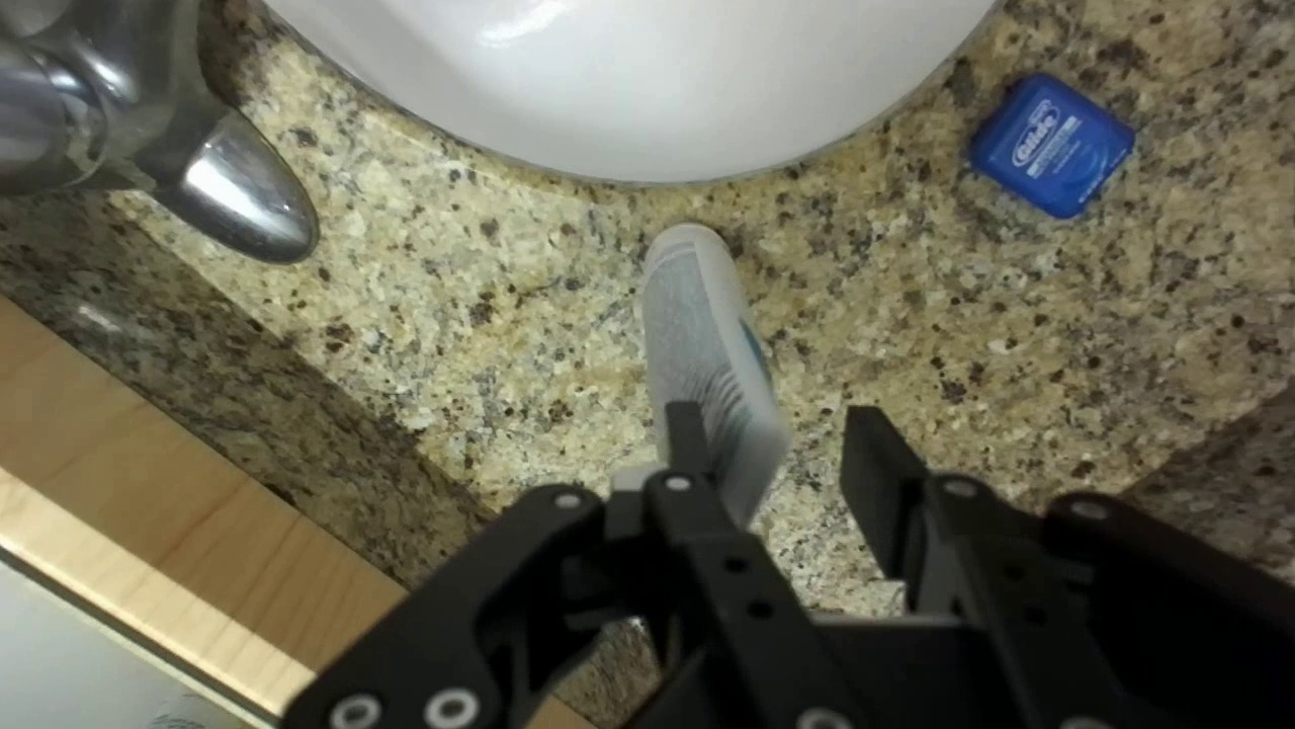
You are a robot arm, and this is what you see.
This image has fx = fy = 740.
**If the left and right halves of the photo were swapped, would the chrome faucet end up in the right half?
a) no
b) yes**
b

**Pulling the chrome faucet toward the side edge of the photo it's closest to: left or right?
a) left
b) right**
a

